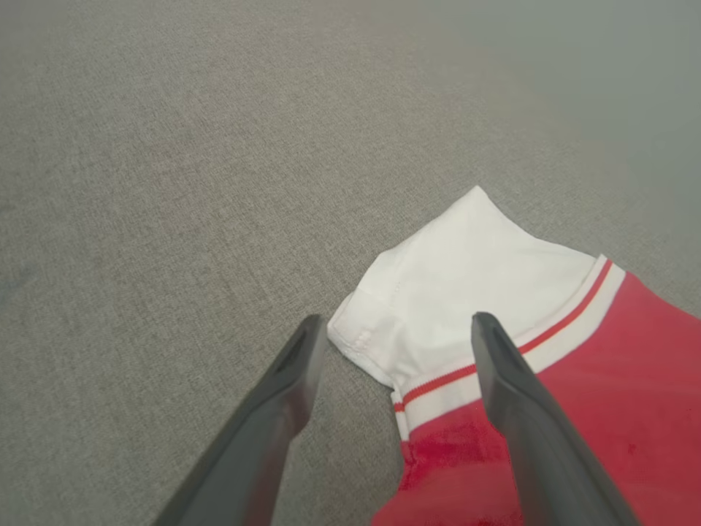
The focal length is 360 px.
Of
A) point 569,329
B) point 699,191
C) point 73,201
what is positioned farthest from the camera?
point 699,191

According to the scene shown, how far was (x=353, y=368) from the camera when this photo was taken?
15.3 centimetres

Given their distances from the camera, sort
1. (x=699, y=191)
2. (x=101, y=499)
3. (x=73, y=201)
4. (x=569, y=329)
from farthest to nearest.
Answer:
(x=699, y=191) > (x=73, y=201) > (x=569, y=329) > (x=101, y=499)

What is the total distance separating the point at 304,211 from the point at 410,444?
0.124m

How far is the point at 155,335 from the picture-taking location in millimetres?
158

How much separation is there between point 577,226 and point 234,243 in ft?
0.674

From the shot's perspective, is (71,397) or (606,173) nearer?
(71,397)

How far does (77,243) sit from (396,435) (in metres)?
0.170

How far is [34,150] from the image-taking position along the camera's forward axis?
0.689 ft

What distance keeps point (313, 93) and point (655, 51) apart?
1.447 ft

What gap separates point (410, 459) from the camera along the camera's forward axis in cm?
13.4

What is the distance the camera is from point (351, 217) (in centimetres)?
19.8

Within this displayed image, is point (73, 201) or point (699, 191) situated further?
point (699, 191)

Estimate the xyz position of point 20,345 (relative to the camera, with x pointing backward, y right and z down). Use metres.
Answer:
(-0.155, -0.133, 0.033)

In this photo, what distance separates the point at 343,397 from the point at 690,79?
542 mm

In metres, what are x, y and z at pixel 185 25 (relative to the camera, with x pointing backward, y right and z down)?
(-0.300, -0.133, -0.191)

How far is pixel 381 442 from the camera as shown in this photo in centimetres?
13.9

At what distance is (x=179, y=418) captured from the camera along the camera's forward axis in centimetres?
14.2

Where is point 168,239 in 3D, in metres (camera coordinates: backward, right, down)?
(-0.182, -0.087, -0.011)

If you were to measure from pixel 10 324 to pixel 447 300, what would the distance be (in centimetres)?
18.8

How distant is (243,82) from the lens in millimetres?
260

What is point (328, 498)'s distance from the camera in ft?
0.425

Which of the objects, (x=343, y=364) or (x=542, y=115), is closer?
(x=343, y=364)
